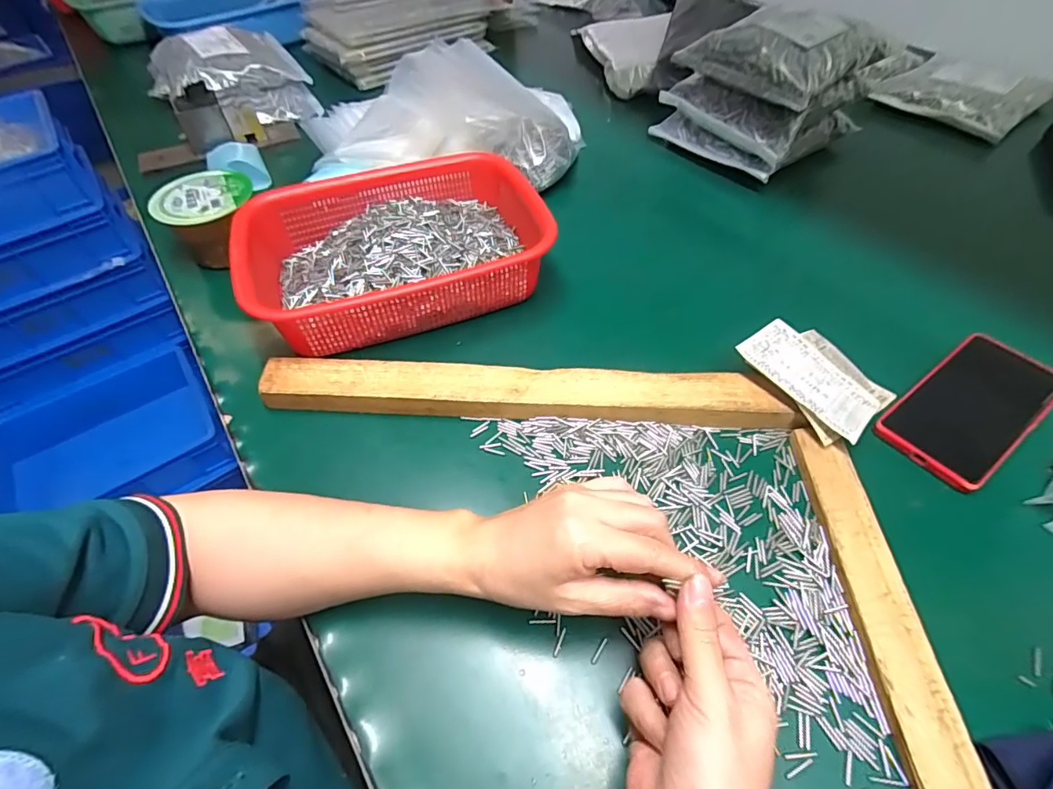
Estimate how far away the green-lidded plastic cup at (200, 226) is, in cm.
54.9
